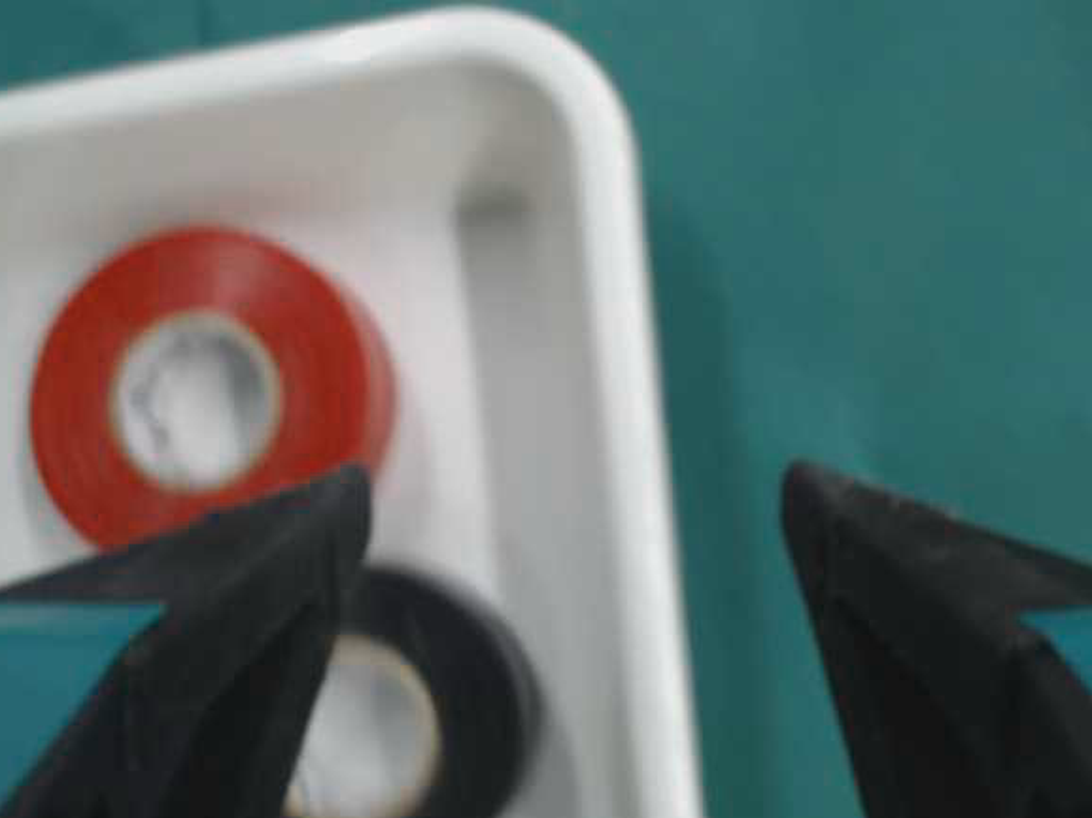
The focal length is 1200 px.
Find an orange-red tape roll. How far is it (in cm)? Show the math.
Position in the image: (322, 344)
Edge pixels: (31, 423), (369, 320)
Apparent size = sqrt((369 - 31)^2 + (423 - 320)^2) = 353 px
Physical size ≈ 7.3 cm
Distance = focal length * physical size / apparent size = 1200 * 7.3 / 353 = 24.8 cm
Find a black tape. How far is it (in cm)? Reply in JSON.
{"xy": [469, 662], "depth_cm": 22.5}
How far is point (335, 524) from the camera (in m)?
0.149
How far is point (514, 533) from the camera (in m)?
0.246
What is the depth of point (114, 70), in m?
0.272
